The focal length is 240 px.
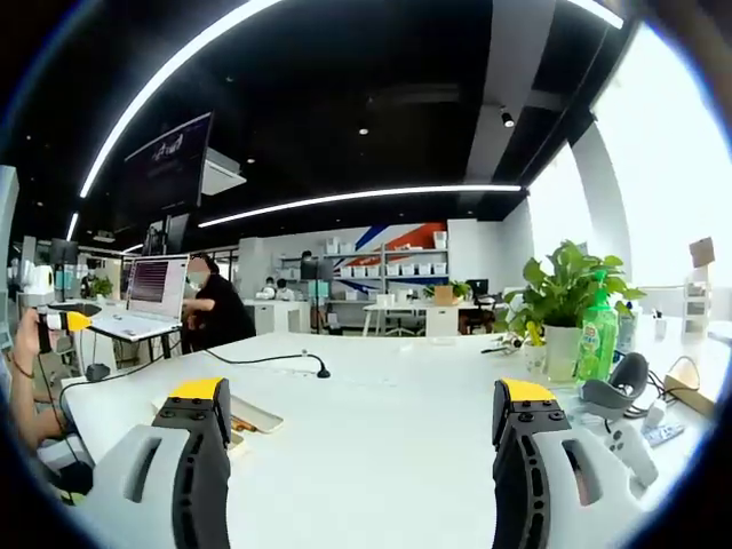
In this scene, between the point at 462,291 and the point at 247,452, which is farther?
the point at 462,291

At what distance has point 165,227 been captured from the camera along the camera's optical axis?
0.71 m

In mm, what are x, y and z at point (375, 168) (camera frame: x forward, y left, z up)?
(3558, -200, 1648)

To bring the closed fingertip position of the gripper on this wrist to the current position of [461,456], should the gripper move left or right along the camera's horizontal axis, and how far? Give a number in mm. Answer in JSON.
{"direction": "right", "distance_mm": 128}

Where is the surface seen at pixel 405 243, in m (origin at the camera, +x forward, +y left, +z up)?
(5.207, -0.928, 0.658)

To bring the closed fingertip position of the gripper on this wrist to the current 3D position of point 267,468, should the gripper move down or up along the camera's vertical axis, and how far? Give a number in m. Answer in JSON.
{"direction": "down", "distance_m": 0.206}

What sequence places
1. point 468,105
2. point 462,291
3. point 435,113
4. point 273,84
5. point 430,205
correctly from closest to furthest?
1. point 273,84
2. point 468,105
3. point 435,113
4. point 462,291
5. point 430,205

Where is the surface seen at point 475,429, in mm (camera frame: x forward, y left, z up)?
(311, -189, -264)

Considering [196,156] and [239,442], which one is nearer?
[239,442]

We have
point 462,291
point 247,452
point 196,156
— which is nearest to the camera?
point 247,452

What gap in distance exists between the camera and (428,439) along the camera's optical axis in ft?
1.00

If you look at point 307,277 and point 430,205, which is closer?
point 307,277

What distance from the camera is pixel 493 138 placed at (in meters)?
2.28

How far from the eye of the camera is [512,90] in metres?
1.43

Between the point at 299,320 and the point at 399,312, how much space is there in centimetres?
185.4

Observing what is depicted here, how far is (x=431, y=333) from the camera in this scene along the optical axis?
9.040 ft

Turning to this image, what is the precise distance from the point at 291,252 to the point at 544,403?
612.6 cm

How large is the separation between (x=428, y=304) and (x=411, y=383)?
100.54 inches

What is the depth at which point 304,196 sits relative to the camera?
4.43 meters

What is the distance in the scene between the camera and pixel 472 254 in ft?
15.29

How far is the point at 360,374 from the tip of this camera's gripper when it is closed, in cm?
55.7

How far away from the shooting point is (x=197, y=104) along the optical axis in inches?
63.79

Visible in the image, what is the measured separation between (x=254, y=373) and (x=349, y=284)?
15.743 feet

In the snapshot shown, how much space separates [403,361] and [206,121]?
105.3cm

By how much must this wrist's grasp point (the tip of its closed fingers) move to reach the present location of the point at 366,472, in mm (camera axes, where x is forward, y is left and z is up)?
(107, 7, -205)

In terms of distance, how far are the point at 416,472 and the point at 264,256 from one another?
6.28 metres

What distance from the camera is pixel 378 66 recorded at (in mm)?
1572
